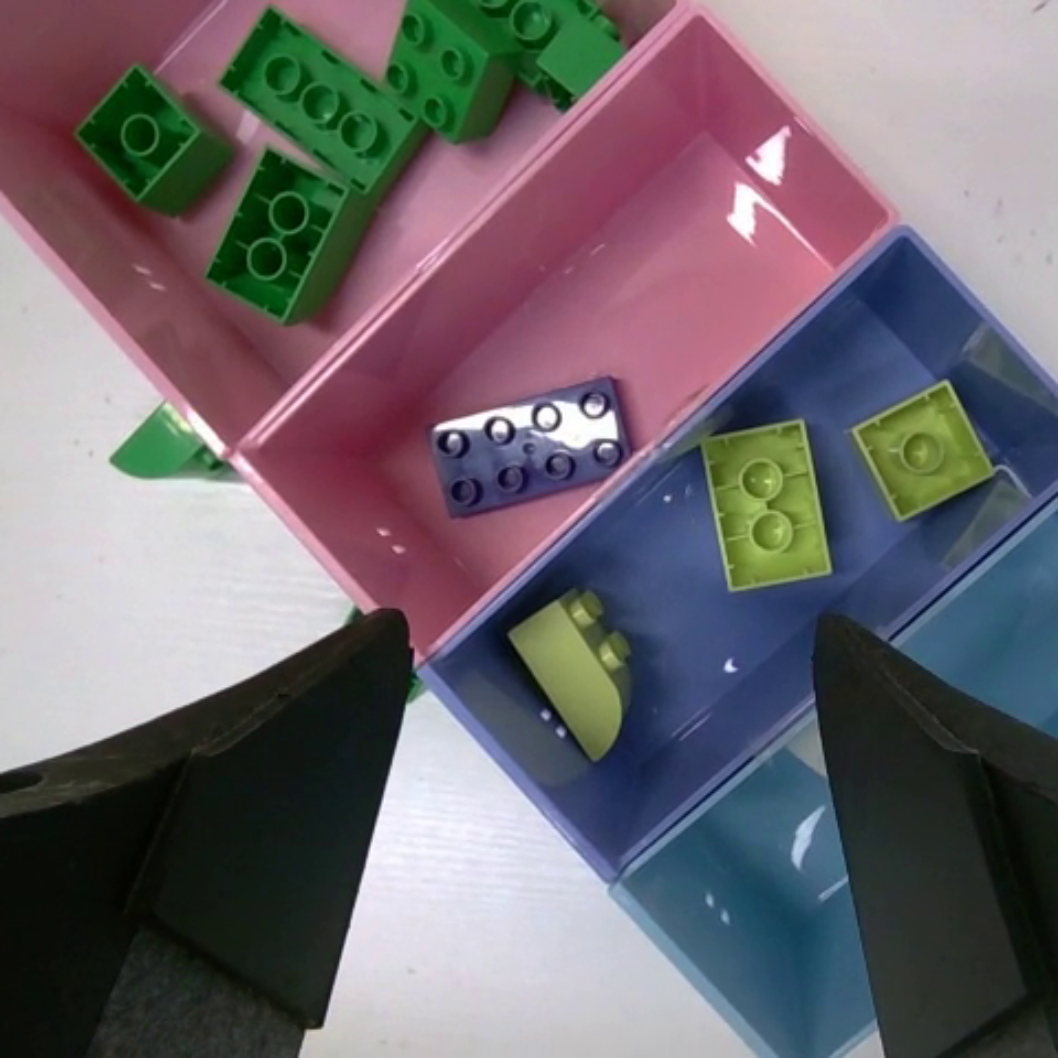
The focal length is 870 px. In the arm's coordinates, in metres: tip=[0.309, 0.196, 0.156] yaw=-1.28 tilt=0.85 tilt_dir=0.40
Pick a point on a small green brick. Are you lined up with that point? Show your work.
Small green brick: pixel (164, 155)
Where the gripper would land if it went straight down: (676, 572)
Offset right in the picture ≈ -0.162 m
Offset up in the picture ≈ 0.134 m
Picture right, in the arm's axes = (cos(yaw), sin(yaw)) = (cos(-1.28), sin(-1.28)) = (0.287, -0.958)
Picture up, in the arm's axes = (-sin(yaw), cos(yaw)) = (0.958, 0.287)
Move = offset right × picture right + offset up × picture up = -0.162 × (0.287, -0.958) + 0.134 × (0.958, 0.287) = (0.082, 0.194) m
Goal = tip + move = (0.309, 0.196) + (0.082, 0.194) = (0.391, 0.390) m
Distance to move = √(0.082² + 0.194²) = 0.211 m
Lined up (within 0.02 m)? 0.211 ≥ 0.02, so no
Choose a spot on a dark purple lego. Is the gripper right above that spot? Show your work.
Dark purple lego: pixel (501, 457)
Where the gripper would land if it went straight down: (676, 572)
Offset right in the picture ≈ -0.055 m
Offset up in the picture ≈ 0.037 m
Picture right, in the arm's axes = (cos(yaw), sin(yaw)) = (cos(-1.28), sin(-1.28)) = (0.287, -0.958)
Picture up, in the arm's axes = (-sin(yaw), cos(yaw)) = (0.958, 0.287)
Move = offset right × picture right + offset up × picture up = -0.055 × (0.287, -0.958) + 0.037 × (0.958, 0.287) = (0.020, 0.063) m
Goal = tip + move = (0.309, 0.196) + (0.020, 0.063) = (0.329, 0.259) m
Distance to move = √(0.020² + 0.063²) = 0.066 m
Lined up (within 0.02 m)? 0.066 ≥ 0.02, so no
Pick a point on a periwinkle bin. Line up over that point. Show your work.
Periwinkle bin: pixel (721, 655)
Where the gripper would land if it went straight down: (676, 572)
Offset right in the picture ≈ 0.015 m
Offset up in the picture ≈ -0.026 m
Picture right, in the arm's axes = (cos(yaw), sin(yaw)) = (cos(-1.28), sin(-1.28)) = (0.287, -0.958)
Picture up, in the arm's axes = (-sin(yaw), cos(yaw)) = (0.958, 0.287)
Move = offset right × picture right + offset up × picture up = 0.015 × (0.287, -0.958) + (-0.026) × (0.958, 0.287) = (-0.021, -0.022) m
Goal = tip + move = (0.309, 0.196) + (-0.021, -0.022) = (0.288, 0.174) m
Distance to move = √((-0.021)² + (-0.022)²) = 0.030 m
Lined up to begin with (within 0.02 m)? 0.030 ≥ 0.02, so no
